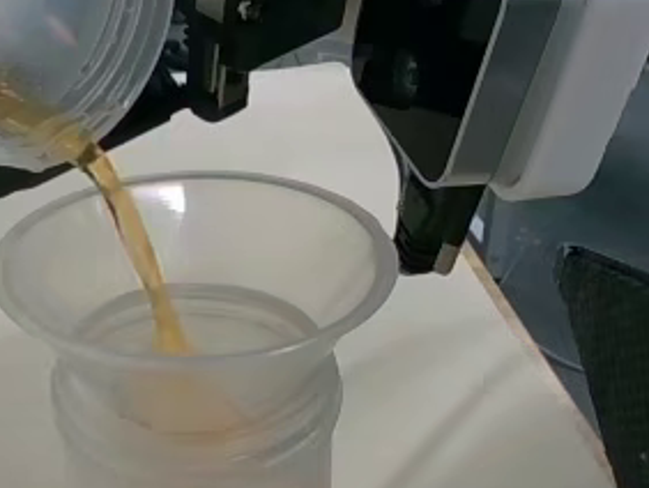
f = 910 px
Q: So how much further back is the point at (396, 420) than the point at (185, 19), then? Roughly is fine.
A: 19 cm
Q: Guess how far the point at (348, 21) is from the lens. Roughly is fine.
A: 15 cm
Q: Determine whether the point at (208, 93) or the point at (486, 383) is closer to the camera.
A: the point at (208, 93)
Q: In the actual world, the point at (171, 8) is how far from the point at (486, 383)? Roughly is fine.
A: 25 cm
Q: Give me the depth of the point at (475, 332). Roughly is fine.
A: 39 cm
